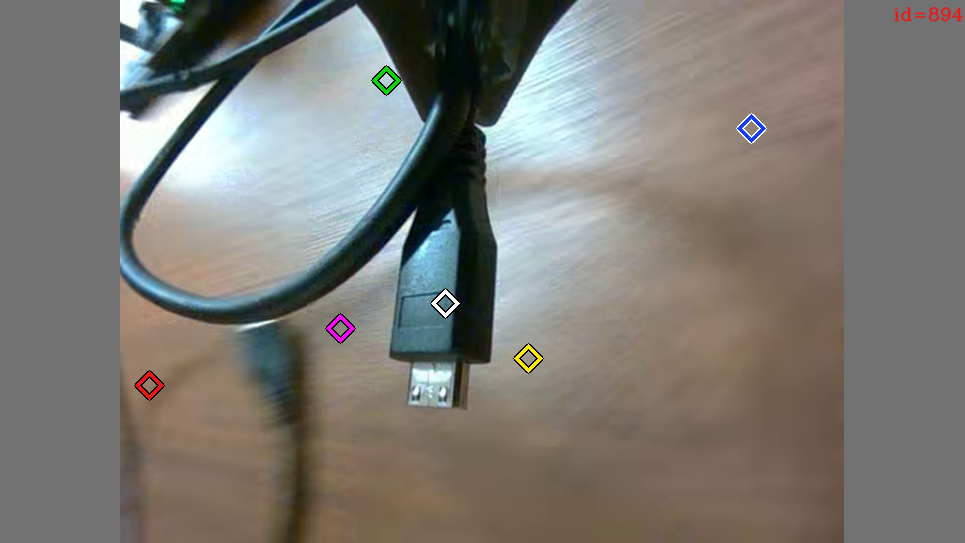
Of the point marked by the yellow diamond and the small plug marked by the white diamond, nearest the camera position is the small plug marked by the white diamond.
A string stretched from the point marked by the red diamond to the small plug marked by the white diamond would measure 294mm.
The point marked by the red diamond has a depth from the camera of 285mm.
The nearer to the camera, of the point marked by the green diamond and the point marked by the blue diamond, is the point marked by the blue diamond.
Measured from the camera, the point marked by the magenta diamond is 195mm away.
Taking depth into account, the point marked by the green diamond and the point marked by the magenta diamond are 117mm apart.
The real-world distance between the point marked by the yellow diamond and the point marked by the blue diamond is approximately 82mm.
